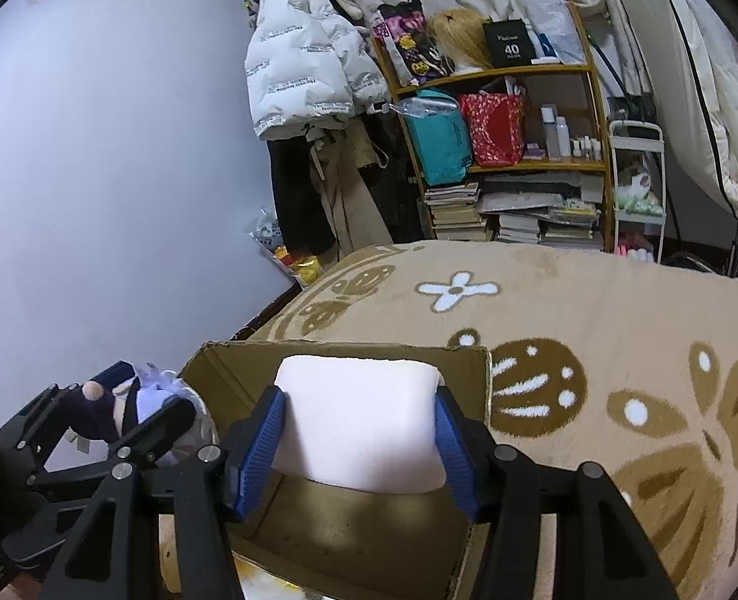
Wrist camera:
Q1. 8cm — is the doll seen at (154, 397) closer than that to the camera?
A1. No

Q2. which is nearer, the spot at pixel (184, 437) or the pale pink foam block seen at (357, 422)
A2. The pale pink foam block seen at (357, 422)

Q3. Find the depth of the spot at pixel (574, 96).
A3. Roughly 76.1cm

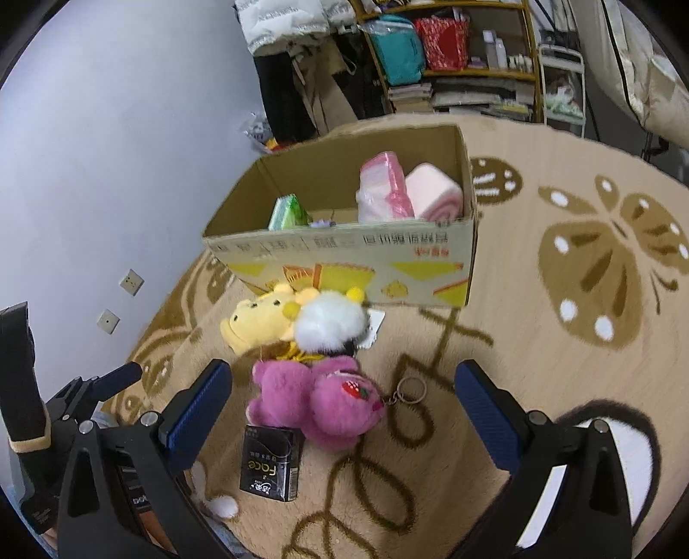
Q4. 46cm — is the open cardboard box seen at (345, 254) closer than that to the camera?
A4. Yes

Q5. which is nearer, the spot at pixel (269, 267) or the spot at pixel (306, 503)
A5. The spot at pixel (306, 503)

Q6. Find the depth of the black tissue pack seen at (270, 462).
A6. Roughly 17.3cm

